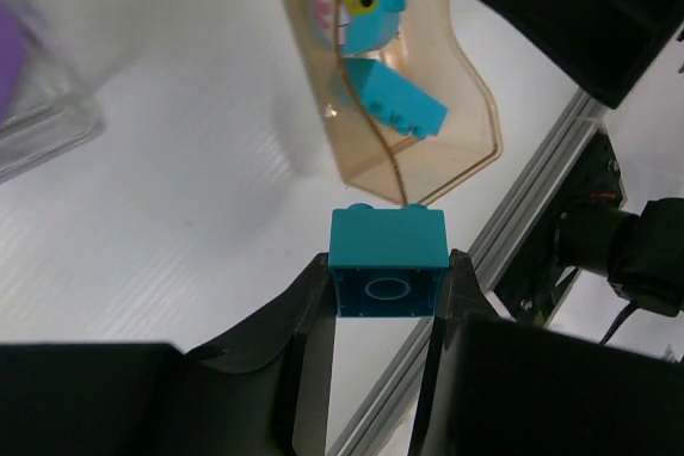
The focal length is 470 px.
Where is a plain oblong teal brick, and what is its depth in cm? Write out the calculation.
Position in the image: (392, 100)
Opposite edges: (376, 119), (404, 76)
Size in pixels = √((404 − 376)² + (119 − 76)²) = 51 px
Actual size ≈ 2.8 cm
Distance = focal length × actual size ÷ size in pixels = 470 × 2.8 ÷ 51 = 25.8 cm
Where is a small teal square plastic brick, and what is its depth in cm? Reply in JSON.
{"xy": [389, 264], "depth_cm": 12.8}
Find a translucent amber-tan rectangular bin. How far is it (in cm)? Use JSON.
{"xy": [451, 149], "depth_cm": 29.3}
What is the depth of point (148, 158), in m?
0.22
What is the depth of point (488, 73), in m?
0.35
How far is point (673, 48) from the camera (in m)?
0.51
